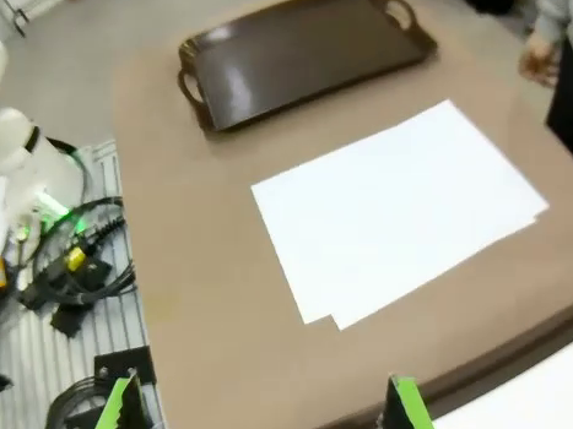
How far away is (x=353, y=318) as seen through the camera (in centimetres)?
46.1

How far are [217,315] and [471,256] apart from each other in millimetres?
298

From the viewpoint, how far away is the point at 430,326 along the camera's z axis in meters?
0.44

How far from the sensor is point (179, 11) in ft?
8.79

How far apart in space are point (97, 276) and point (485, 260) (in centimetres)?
62.1

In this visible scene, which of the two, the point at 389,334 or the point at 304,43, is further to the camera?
the point at 304,43

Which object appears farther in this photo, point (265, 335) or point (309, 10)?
point (309, 10)

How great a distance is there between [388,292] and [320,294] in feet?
0.24

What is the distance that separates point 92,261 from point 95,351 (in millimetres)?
167

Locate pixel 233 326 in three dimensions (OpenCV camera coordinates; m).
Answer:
(-0.059, 0.126, 0.486)

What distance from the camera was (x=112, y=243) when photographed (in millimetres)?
787

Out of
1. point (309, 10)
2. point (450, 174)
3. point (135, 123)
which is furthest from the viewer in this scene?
point (309, 10)

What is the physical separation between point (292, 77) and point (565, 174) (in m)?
0.43

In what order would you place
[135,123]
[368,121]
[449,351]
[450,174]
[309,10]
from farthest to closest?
[309,10] → [135,123] → [368,121] → [450,174] → [449,351]

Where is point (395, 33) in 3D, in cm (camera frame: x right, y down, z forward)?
(18.6, -30.9, 69.7)

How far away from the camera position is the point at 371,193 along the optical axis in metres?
0.54

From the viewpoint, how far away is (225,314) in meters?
0.50

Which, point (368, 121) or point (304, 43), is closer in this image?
point (368, 121)

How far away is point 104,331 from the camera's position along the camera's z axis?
26.94 inches

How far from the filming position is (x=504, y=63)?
183.6 cm

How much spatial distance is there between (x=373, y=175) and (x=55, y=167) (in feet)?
1.96

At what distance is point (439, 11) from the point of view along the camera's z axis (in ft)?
7.01

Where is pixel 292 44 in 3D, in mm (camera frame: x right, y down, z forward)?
(13, -297, 737)
